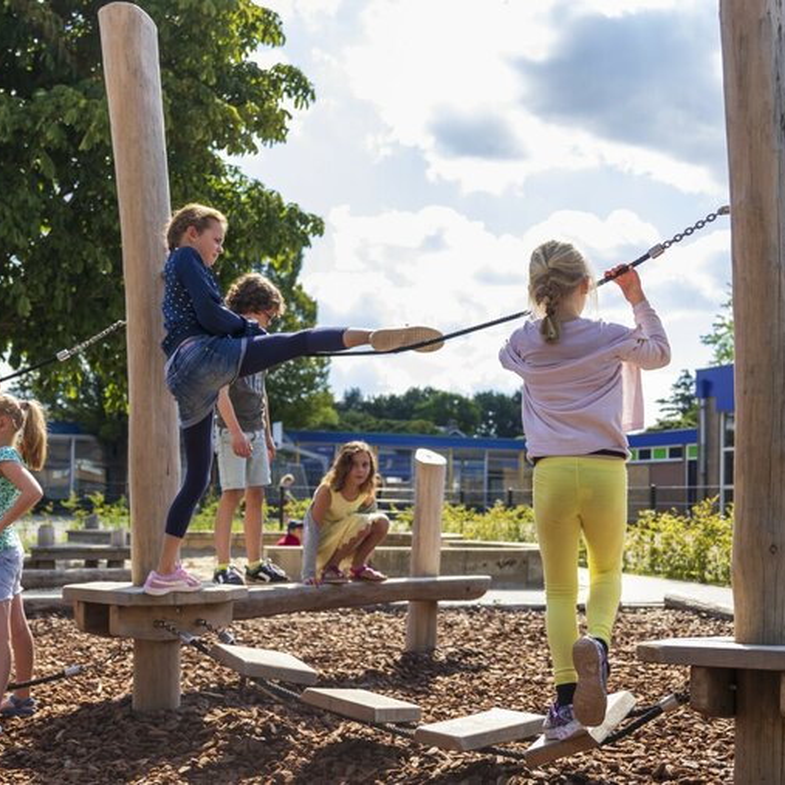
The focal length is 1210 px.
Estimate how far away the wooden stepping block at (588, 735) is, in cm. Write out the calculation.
Edges: (528, 766), (636, 700)
Real span ≈ 43.0 cm
Apparent span = √((636 - 528)² + (766 - 700)²) = 127 px
Distance from the camera = focal length × real span / apparent span = 1210 × 43.0 / 127 = 409.7 cm
